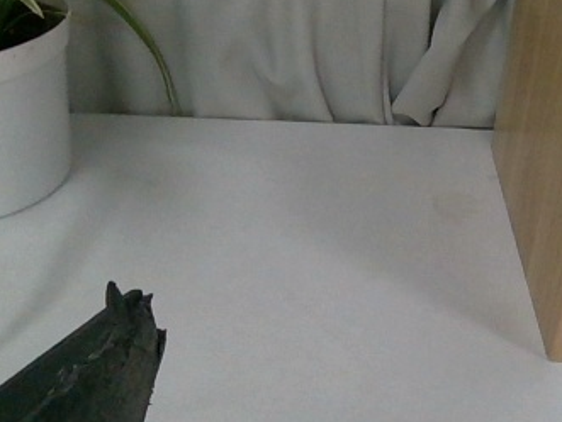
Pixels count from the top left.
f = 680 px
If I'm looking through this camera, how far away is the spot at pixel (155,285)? Close to 46.4 centimeters.
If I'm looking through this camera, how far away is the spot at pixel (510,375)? Close to 38.7 centimeters.
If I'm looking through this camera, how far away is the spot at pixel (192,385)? Close to 39.3 centimeters.
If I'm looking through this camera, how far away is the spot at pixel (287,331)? Close to 42.7 centimeters.
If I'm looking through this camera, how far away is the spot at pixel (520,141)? Close to 49.0 centimeters.
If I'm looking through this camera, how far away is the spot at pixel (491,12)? Close to 54.0 centimeters.
